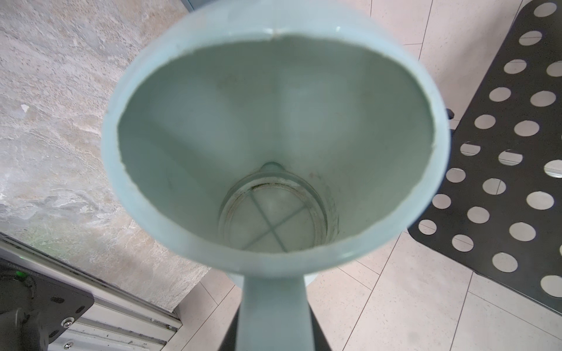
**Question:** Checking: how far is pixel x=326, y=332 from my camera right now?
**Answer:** The camera is separated from pixel x=326, y=332 by 0.387m.

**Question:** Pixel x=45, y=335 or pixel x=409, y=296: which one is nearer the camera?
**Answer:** In the comparison between pixel x=45, y=335 and pixel x=409, y=296, the closer to the camera is pixel x=45, y=335.

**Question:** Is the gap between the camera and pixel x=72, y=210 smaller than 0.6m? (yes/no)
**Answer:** Yes

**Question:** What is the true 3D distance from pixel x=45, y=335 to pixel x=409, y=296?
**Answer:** A straight line from pixel x=45, y=335 to pixel x=409, y=296 would be 0.522m long.

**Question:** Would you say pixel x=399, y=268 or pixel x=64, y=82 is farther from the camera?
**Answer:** Of pixel x=399, y=268 and pixel x=64, y=82, the one farther from the camera is pixel x=399, y=268.

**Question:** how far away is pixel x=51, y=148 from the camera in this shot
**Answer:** The estimated depth of pixel x=51, y=148 from the camera is 0.221m.

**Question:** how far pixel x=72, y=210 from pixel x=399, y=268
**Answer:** The real-world distance between pixel x=72, y=210 and pixel x=399, y=268 is approximately 0.575m.

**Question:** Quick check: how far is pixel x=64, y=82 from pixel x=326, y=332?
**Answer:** Measured point to point, pixel x=64, y=82 and pixel x=326, y=332 are 0.530m apart.

